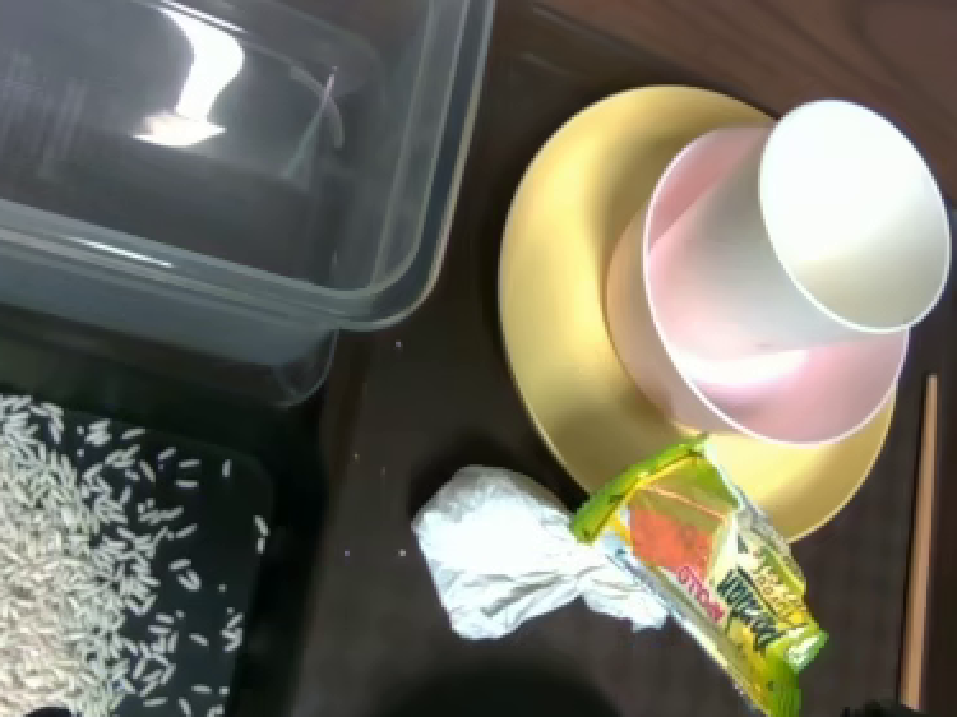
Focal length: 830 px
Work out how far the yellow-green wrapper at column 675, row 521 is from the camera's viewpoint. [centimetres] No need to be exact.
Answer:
About 28 centimetres from the camera.
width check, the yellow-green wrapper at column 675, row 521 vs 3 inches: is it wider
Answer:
no
